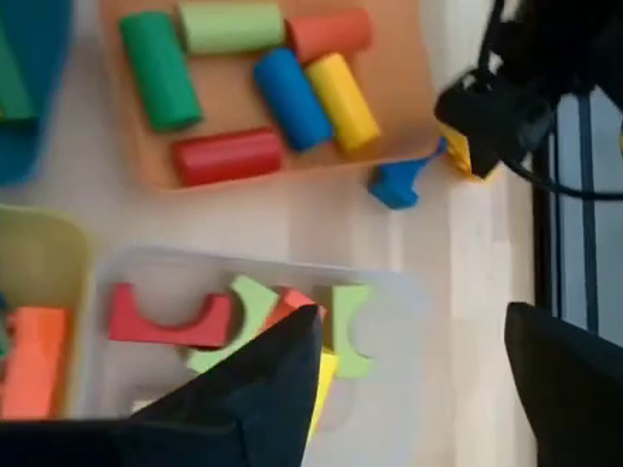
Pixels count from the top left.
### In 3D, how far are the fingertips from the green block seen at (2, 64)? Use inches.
10.0 in.

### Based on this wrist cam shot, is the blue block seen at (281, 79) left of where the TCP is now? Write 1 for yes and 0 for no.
1

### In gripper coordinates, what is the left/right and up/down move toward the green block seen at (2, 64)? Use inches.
Left by 7.6 in, then up by 2.6 in.

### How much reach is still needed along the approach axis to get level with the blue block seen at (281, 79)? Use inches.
8.4 in.

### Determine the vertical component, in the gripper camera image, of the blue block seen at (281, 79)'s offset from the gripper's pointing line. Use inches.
Up by 2.3 in.

